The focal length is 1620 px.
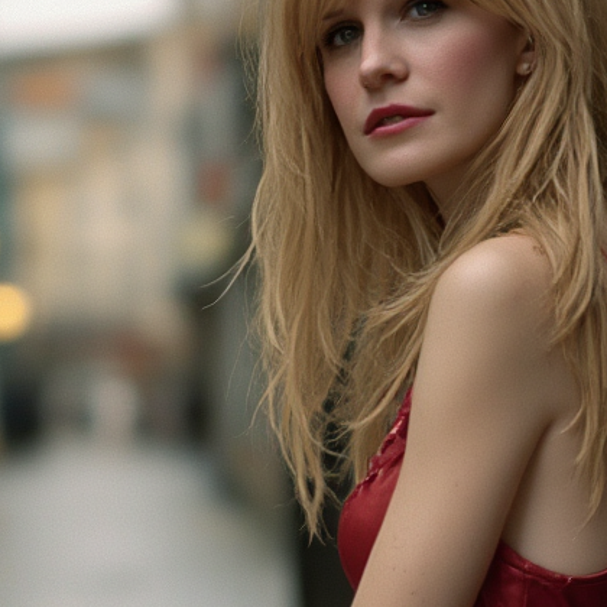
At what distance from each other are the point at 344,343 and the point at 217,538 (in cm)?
1237

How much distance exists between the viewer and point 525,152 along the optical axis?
71.7 inches

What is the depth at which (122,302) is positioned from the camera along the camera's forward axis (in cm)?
6209

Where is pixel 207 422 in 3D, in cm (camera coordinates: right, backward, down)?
(-171, -2873, 212)

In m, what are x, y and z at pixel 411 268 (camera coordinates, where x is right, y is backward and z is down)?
(0.14, -2.12, -0.05)

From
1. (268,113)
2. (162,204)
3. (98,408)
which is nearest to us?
(268,113)

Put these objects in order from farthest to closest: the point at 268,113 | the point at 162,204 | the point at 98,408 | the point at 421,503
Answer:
the point at 98,408 → the point at 162,204 → the point at 268,113 → the point at 421,503

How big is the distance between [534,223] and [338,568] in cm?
241

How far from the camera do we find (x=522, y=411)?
5.49ft

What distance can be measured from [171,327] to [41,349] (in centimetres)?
744

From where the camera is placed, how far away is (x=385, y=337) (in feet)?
6.40

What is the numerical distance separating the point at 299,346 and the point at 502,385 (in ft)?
1.49

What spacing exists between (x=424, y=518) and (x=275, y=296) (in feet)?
1.70

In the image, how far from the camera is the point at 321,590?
4264 mm

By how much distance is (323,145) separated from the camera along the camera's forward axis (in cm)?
207

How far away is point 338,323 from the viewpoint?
2134 mm

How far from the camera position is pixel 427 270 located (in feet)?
6.09

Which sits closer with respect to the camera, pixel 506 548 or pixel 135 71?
pixel 506 548

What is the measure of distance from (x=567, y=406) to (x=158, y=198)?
5840 cm

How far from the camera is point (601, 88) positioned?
190 cm

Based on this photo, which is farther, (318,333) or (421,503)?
(318,333)

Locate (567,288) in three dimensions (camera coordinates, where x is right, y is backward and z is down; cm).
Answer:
(27, -169, -1)

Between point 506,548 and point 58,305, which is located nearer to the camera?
point 506,548
